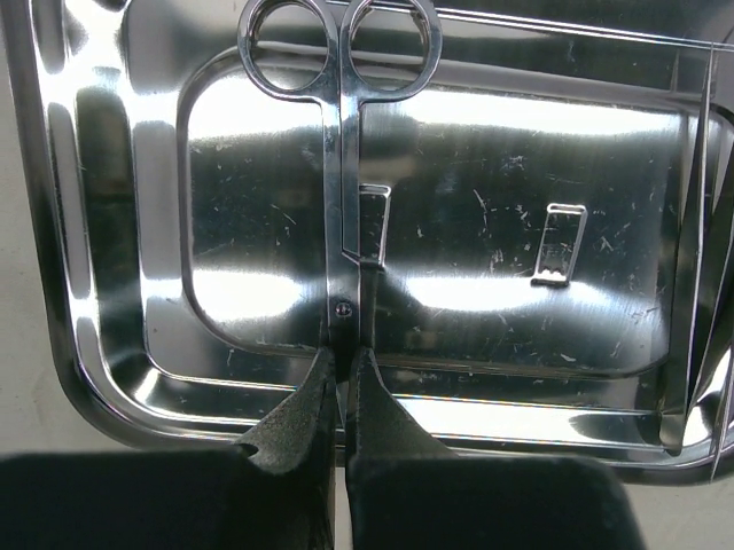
**Tell me the distance from the camera to the tray floor located at x=516, y=150. I need it in cm. Number only.**
12.8

**Tell me the distance from the camera to point x=40, y=383. I need it in cm. Number only.**
15.4

**Tell me the distance from the camera to point x=135, y=234. I need it in cm. Number only.**
13.8

**Tell me the distance from the camera to point x=391, y=296. I need it in cm. Number only.**
14.3

**Tell me the distance from the camera to point x=518, y=417. I need it in cm. Number only.**
15.8

**Tell me the distance from the camera to point x=248, y=267. I need it in cm. Number only.**
14.0

